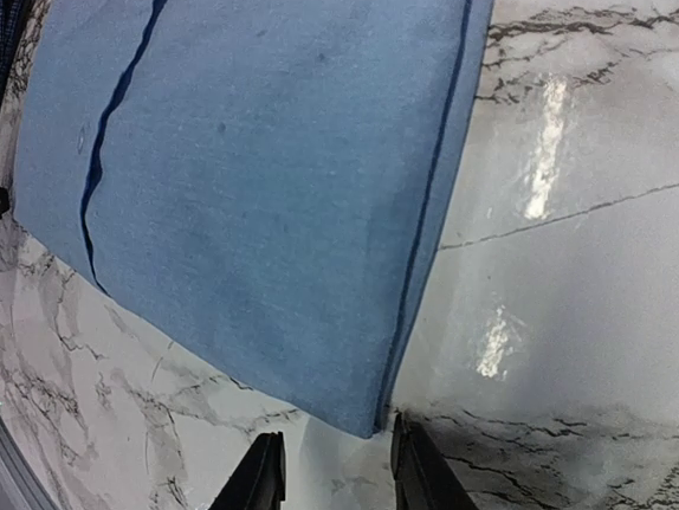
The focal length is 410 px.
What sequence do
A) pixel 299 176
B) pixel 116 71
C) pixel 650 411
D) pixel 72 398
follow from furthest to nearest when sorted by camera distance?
pixel 72 398 > pixel 116 71 > pixel 299 176 > pixel 650 411

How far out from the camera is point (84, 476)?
18.3 cm

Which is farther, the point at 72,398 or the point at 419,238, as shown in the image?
the point at 72,398

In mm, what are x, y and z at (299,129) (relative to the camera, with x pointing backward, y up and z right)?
(-106, 34, -11)

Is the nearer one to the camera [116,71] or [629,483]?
[629,483]

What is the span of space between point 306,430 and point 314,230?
0.058 meters

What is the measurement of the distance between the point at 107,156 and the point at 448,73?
14.0cm

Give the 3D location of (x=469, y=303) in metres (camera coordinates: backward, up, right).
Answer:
(-0.092, -0.011, 0.030)

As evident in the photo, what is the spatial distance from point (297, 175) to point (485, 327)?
6.1 cm

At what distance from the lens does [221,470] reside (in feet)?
0.419

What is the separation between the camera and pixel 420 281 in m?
0.097

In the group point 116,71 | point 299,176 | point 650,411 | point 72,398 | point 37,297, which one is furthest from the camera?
point 37,297

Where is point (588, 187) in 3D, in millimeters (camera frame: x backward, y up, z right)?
(-79, 15, 56)

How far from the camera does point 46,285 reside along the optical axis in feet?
0.650

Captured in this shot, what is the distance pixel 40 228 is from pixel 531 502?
0.847ft

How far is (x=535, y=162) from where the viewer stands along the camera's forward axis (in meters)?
0.085

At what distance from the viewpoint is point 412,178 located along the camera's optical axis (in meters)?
0.094

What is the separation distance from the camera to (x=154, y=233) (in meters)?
0.136

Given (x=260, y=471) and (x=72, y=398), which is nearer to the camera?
(x=260, y=471)

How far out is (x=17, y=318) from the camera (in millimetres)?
228

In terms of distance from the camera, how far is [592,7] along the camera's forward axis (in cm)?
7.6

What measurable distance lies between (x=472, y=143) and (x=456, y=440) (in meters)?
0.073

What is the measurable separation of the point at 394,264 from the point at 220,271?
0.055 meters
